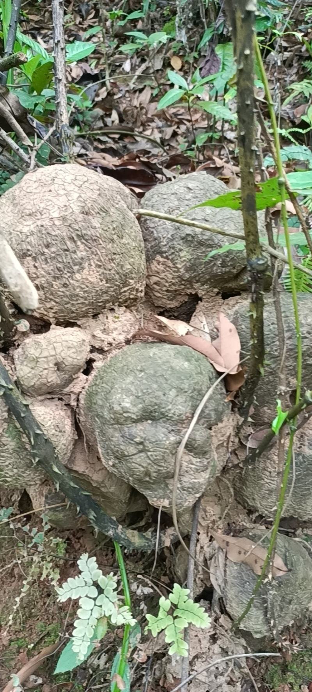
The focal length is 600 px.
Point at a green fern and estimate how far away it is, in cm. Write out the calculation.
Position in the image: (177, 619)
Endpoints: (169, 652), (187, 589)
Span in pixels = √((187 − 169)² + (652 − 589)²) = 66 px
Real span ≈ 8.2 cm
Depth = focal length × real span / span in pixels = 600 × 8.2 / 66 = 74.5 cm
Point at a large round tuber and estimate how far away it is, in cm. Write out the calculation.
Position in the image: (155, 419)
Endpoints: (132, 346), (182, 508)
Span in pixels = √((182 − 132)² + (508 − 346)²) = 170 px
Real span ≈ 19.9 cm
Depth = focal length × real span / span in pixels = 600 × 19.9 / 170 = 70.2 cm
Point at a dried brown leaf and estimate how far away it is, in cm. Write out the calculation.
Position in the image: (248, 554)
Endpoints: (212, 535), (286, 571)
Span in pixels = √((286 − 212)² + (571 − 535)²) = 82 px
Real span ≈ 12.0 cm
Depth = focal length × real span / span in pixels = 600 × 12.0 / 82 = 87.8 cm
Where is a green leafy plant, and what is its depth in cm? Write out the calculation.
Position in the image: (91, 604)
Endpoints: (84, 659), (93, 557)
Span in pixels = √((93 − 84)² + (659 − 557)²) = 102 px
Real span ≈ 13.2 cm
Depth = focal length × real span / span in pixels = 600 × 13.2 / 102 = 77.6 cm
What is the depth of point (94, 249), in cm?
72.7
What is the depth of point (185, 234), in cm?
77.2
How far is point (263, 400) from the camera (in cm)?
79.2
